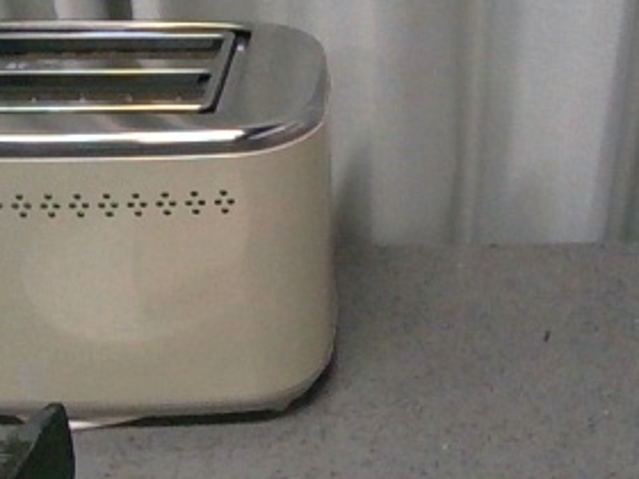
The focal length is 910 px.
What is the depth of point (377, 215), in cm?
67.6
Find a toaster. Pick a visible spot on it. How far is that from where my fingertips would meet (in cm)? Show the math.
Where the fingertips would meet: pixel (423, 429), depth ≈ 10.0 cm
Toaster: pixel (81, 204), depth ≈ 42.1 cm
Ahead = object depth - fingertip depth = 42.1 - 10.0 = 32.1 cm
Right of the fingertips ≈ -13.3 cm
Down from the fingertips ≈ -3.2 cm
Total distance = √(ahead² + right² + down²) = √(32.1² + (-13.3)² + (-3.2)²) = 34.9 cm
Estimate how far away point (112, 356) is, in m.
0.472
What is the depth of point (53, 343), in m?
0.467
